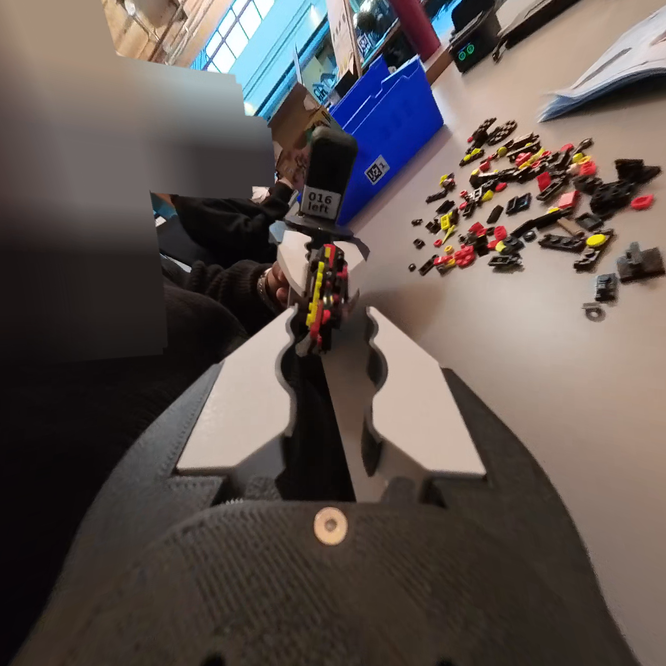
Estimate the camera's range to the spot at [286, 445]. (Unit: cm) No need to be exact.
7 centimetres
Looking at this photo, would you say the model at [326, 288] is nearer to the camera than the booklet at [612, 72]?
yes
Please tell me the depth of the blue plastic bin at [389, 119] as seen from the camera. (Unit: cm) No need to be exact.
46 centimetres
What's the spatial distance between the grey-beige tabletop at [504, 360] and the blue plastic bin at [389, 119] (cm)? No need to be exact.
47 centimetres
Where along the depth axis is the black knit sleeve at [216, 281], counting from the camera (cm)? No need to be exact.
40 centimetres
